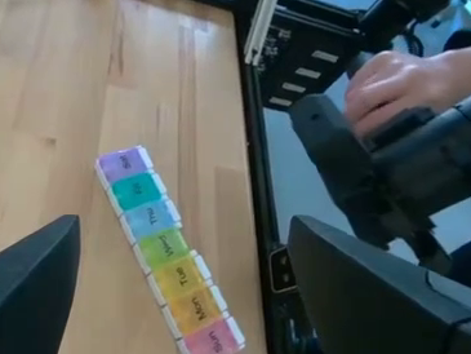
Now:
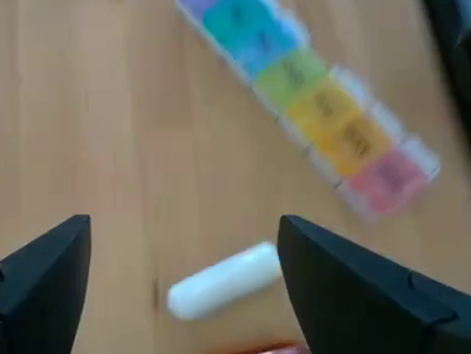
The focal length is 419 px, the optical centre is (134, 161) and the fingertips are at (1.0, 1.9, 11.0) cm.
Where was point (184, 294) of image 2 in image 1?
out of view
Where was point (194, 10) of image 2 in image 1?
[107, 175]
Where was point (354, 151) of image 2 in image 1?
[194, 315]
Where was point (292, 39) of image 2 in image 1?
[170, 222]
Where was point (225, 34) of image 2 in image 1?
[125, 200]
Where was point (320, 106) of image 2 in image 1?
[178, 276]
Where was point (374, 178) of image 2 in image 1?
[204, 340]
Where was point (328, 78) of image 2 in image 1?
[187, 257]
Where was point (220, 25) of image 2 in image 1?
[123, 193]
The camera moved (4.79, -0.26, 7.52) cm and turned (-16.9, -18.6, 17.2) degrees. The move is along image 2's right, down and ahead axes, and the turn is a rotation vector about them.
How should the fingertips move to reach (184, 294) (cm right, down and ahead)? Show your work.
Match in image 1: out of view, so can't triangulate
Depth ≈ 27.6 cm
Right of the camera = (x - centre x) * depth / focal length = (184 - 134) * 27.6 / 419 = 3.3 cm
Down from the camera = (y - centre y) * depth / focal length = (294 - 161) * 27.6 / 419 = 8.8 cm
From the fingertips = (right, down, depth) - fingertips = (3.3, 8.8, 27.6) - (1.0, 1.9, 11.0) = (2.3, 6.9, 16.6) cm
Between the fingers? no
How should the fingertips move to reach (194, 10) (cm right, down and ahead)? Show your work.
Match in image 1: (107, 175)
Lens distortion: small
Without the rotation = (107, 175) rotated by (16.9, 18.6, -17.2) degrees = (232, 34)
Disparity in x = 232 - 194 = 38 px
Pixels from centre = 232 - 134 = 98 px
Depth = (focal length * move right - pixels from centre * move ahead) / disparity = (419 * 4.79 - 98 * 7.52) / 38 = (2007.01 - 736.96) / 38 = 1270.05 / 38 = 33.4 cm
Right of the camera = (x - centre x) * depth / focal length = (194 - 134) * 33.4 / 419 = 4.8 cm
Down from the camera = (y - centre y) * depth / focal length = (10 - 161) * 33.4 / 419 = -12.0 cm
From the fingertips = (right, down, depth) - fingertips = (4.8, -12.0, 33.4) - (1.0, 1.9, 11.0) = (3.8, -13.9, 22.4) cm
Between the fingers? no
